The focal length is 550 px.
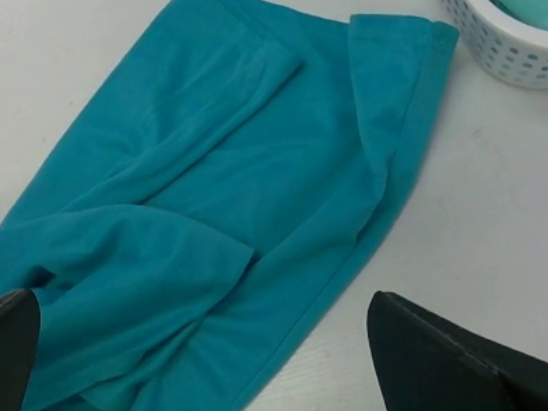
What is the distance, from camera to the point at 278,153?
0.422 m

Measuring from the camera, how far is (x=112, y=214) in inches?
15.02

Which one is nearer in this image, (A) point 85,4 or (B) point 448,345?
(B) point 448,345

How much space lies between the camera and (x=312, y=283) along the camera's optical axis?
384 millimetres

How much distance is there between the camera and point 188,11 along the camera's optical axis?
48.1 cm

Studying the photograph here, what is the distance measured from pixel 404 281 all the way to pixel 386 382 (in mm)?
254

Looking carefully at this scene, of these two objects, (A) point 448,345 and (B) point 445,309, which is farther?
(B) point 445,309

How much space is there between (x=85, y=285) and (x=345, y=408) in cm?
18.9

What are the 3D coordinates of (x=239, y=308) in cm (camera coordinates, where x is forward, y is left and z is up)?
(38.2, 2.4, -7.2)

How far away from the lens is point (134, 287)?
35.4cm

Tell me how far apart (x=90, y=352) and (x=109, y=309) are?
39 mm

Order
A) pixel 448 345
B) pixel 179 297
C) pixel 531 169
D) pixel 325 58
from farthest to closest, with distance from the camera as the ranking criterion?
pixel 325 58 > pixel 531 169 > pixel 179 297 > pixel 448 345

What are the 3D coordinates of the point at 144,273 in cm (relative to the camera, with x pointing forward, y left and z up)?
(35.6, 8.5, -4.5)

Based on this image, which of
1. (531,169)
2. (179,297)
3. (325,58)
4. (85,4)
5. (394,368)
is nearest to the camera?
(394,368)

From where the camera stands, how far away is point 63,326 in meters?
0.347

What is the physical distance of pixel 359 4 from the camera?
466 millimetres

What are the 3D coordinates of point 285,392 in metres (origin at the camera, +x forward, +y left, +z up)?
(0.366, -0.008, -0.125)

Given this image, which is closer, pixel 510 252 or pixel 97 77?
pixel 510 252

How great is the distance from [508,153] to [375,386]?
187 millimetres

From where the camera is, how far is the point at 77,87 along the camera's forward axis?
475 mm

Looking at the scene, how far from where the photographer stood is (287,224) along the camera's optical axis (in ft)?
1.291

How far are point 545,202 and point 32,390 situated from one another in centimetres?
37.2

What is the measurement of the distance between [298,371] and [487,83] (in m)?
0.250
